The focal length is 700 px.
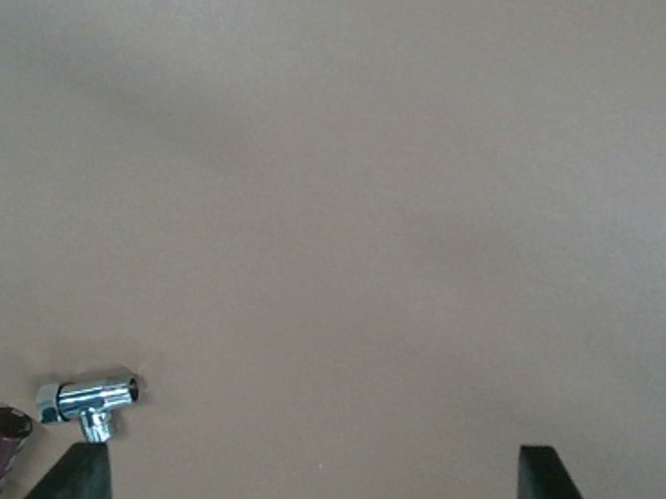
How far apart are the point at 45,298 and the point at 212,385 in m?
0.12

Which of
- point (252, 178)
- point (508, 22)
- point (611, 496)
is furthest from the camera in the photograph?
point (611, 496)

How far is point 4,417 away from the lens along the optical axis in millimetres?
447

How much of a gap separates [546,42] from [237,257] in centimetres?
22.2

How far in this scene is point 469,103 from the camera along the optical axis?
39.9 centimetres

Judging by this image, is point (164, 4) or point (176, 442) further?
point (176, 442)

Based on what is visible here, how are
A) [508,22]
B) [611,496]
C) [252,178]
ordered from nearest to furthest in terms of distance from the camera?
1. [508,22]
2. [252,178]
3. [611,496]

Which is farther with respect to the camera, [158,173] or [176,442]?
[176,442]

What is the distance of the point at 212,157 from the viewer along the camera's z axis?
16.36 inches

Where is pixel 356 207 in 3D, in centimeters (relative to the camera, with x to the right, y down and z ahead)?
(1.4, -2.6, 41.7)

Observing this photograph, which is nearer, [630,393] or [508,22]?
[508,22]

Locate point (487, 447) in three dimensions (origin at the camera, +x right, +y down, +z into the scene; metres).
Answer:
(0.098, 0.126, 0.444)

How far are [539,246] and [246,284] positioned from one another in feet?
0.59

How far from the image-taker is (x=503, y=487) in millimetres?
449

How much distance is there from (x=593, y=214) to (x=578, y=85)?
7.7cm

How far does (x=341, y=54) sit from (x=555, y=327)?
0.686 feet

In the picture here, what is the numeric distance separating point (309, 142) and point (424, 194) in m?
0.07

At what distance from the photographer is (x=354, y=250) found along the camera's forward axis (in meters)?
0.42

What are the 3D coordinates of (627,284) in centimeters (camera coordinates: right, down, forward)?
(17.9, 2.1, 41.6)

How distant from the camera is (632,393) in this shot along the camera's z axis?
1.413 ft

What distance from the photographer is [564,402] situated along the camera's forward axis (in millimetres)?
435

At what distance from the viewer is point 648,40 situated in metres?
0.39

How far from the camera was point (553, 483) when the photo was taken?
0.13 metres
